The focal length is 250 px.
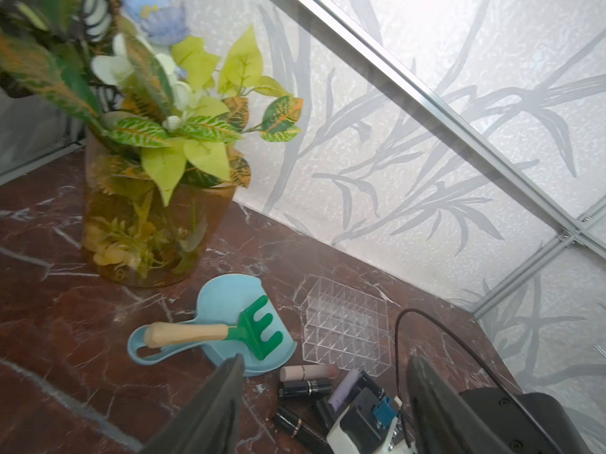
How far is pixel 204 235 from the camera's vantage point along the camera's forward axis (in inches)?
14.13

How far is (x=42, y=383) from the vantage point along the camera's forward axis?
241 mm

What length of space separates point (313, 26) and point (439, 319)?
721 millimetres

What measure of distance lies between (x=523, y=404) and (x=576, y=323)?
31.55 inches

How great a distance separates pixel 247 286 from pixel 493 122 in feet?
2.068

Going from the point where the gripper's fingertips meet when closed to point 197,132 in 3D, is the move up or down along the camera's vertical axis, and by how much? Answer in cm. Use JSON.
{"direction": "up", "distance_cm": 12.4}

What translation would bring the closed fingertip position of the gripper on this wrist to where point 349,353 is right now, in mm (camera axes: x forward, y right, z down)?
(326, 71, 148)

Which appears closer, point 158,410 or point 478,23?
point 158,410

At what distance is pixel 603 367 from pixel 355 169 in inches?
29.85

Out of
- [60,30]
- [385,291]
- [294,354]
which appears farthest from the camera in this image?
[385,291]

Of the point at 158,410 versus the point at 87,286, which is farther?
the point at 87,286

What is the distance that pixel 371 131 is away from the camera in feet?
1.838

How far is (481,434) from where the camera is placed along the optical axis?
0.183 ft

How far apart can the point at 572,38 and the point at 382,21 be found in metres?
0.401

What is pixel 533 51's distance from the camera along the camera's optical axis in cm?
48.2

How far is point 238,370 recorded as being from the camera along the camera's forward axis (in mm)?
93

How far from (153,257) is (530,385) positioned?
38.76 inches

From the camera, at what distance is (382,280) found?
0.673 metres

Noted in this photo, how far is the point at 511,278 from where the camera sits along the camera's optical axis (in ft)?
2.633

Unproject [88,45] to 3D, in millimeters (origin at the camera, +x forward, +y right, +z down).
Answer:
(205, -160, -128)

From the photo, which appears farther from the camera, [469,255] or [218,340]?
[469,255]

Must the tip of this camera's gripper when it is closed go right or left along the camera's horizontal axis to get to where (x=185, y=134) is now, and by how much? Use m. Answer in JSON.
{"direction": "left", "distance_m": 0.107}

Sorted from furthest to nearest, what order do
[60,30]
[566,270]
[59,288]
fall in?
[566,270] > [59,288] > [60,30]

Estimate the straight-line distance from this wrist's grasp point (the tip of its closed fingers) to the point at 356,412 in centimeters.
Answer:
14.4

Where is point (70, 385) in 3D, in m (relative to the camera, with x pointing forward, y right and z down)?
(0.248, -0.207, 0.133)

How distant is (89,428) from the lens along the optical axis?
0.233m

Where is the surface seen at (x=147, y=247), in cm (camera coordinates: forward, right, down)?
(32.7, -18.7, 2.3)
